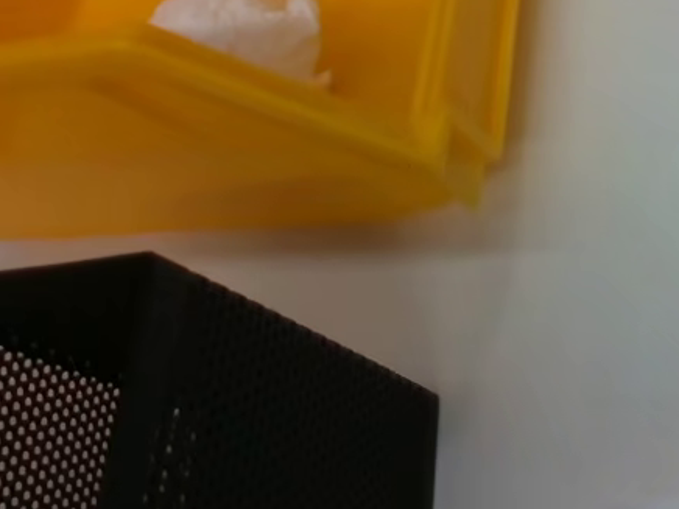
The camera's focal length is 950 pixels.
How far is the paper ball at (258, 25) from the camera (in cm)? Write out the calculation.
Actual size ≈ 5.2 cm
Edges: (164, 1), (319, 42)
Apparent size = √((319 - 164)² + (42 - 1)²) = 160 px
Distance = focal length · actual size / apparent size = 950 · 5.2 / 160 = 30.9 cm
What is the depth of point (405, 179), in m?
0.22
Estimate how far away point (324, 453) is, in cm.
19.3
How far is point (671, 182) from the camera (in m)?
0.25
